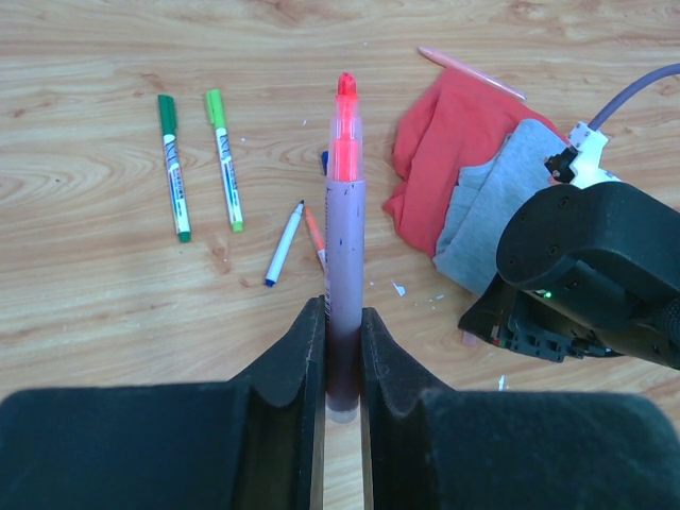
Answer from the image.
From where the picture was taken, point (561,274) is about 18.9 cm away.
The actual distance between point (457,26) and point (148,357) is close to 49.3 cm.
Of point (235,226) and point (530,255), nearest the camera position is point (530,255).
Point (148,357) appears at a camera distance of 33.2 cm.
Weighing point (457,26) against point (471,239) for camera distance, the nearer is point (471,239).
